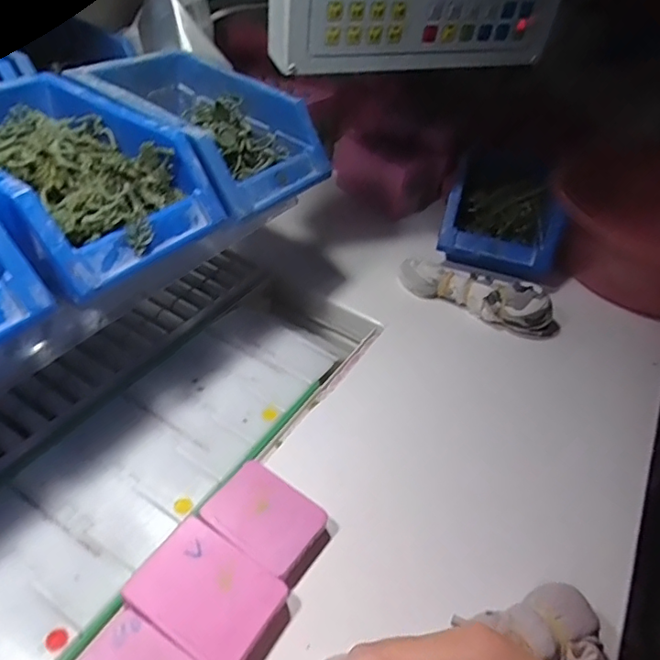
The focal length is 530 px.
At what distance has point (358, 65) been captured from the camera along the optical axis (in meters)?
0.433

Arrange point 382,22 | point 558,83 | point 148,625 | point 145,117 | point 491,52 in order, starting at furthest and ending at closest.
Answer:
point 558,83, point 491,52, point 382,22, point 145,117, point 148,625

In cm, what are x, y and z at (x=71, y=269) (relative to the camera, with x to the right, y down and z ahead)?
(-14.3, -3.4, 29.3)

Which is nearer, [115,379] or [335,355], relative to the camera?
[115,379]

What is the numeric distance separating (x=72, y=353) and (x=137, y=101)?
0.685 feet

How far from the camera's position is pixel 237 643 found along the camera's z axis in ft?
0.939

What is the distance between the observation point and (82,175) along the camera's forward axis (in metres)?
0.335

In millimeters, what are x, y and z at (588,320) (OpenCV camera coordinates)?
(272, -10, 557)

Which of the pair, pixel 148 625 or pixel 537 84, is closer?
pixel 148 625

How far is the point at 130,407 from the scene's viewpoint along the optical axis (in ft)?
1.318

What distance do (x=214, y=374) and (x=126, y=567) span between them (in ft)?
0.527

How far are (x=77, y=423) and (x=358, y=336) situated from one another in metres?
0.266

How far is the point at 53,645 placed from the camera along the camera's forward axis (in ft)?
0.931

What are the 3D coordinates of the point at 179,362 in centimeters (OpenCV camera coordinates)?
(-12.7, 2.7, 44.3)

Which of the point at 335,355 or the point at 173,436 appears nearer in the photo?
the point at 173,436

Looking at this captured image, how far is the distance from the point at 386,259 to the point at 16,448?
43.9 centimetres

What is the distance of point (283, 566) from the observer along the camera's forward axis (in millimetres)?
319

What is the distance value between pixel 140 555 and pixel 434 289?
36.5cm

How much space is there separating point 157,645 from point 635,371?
0.476 meters

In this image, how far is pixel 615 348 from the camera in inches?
20.84

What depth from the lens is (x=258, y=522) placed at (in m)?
0.337

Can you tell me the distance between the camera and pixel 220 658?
27.9 centimetres

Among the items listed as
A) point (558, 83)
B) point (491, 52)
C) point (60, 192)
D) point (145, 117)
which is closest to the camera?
point (60, 192)
